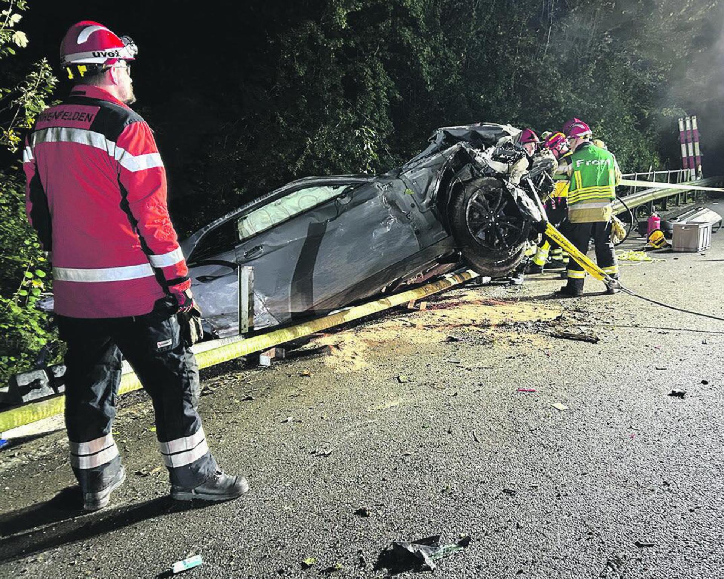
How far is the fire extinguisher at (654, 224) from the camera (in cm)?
927.3
